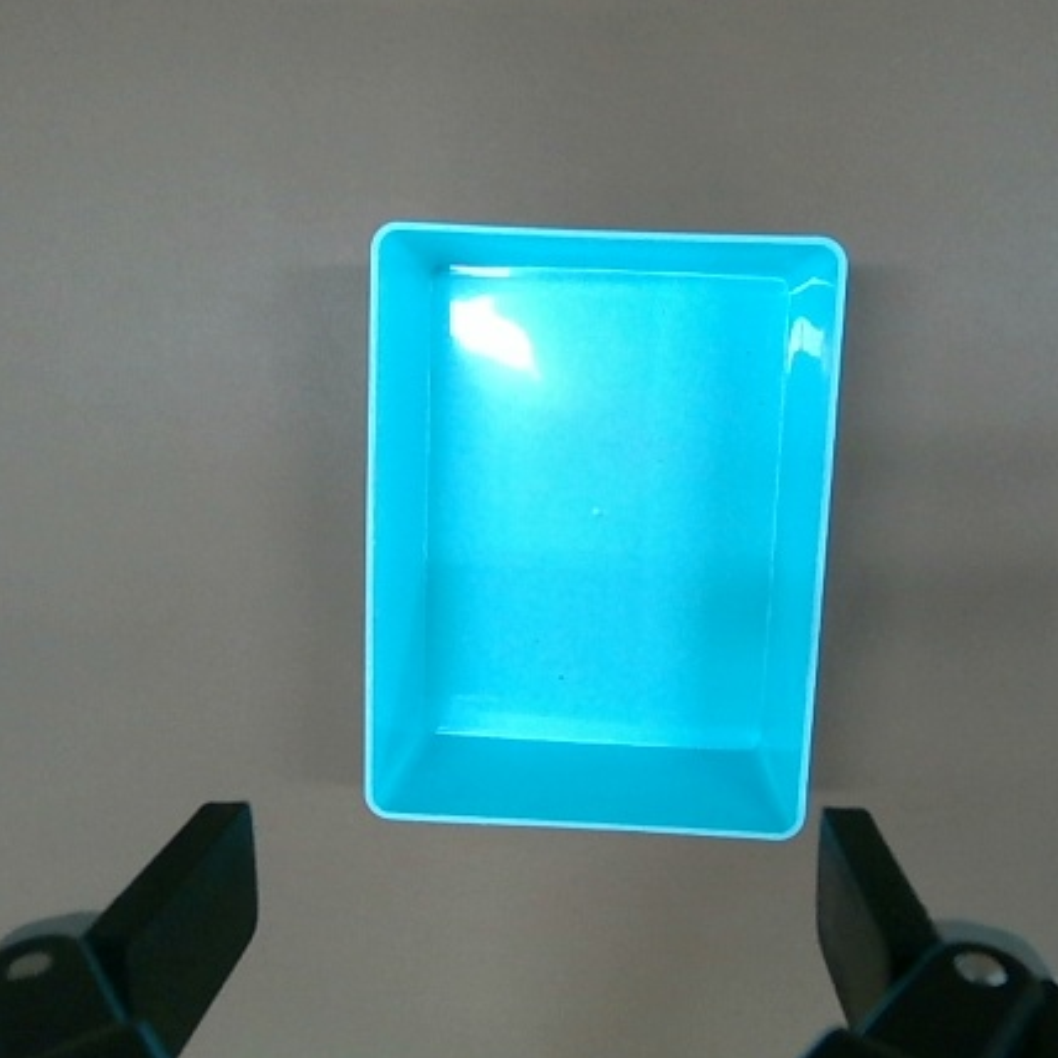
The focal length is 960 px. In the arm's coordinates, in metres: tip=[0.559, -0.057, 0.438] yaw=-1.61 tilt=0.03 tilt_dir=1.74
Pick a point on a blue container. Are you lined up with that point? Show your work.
Blue container: pixel (601, 550)
Going straight down, the gripper lands at: (599, 533)
Error right in the picture ≈ 0.001 m
Error up in the picture ≈ -0.010 m
Picture right, in the arm's axes = (cos(yaw), sin(yaw)) = (cos(-1.61), sin(-1.61)) = (-0.039, -0.999)
Picture up, in the arm's axes = (-sin(yaw), cos(yaw)) = (0.999, -0.039)
Move = error right * picture right + error up * picture up = 0.001 * (-0.039, -0.999) + (-0.010) * (0.999, -0.039) = (-0.010, -0.001) m
Goal = tip + move = (0.559, -0.057) + (-0.010, -0.001) = (0.549, -0.058) m
Length of the move = sqrt((-0.010)^2 + (-0.001)^2) = 0.010 m
Lined up (within 0.02 m)? 0.010 < 0.02, so yes
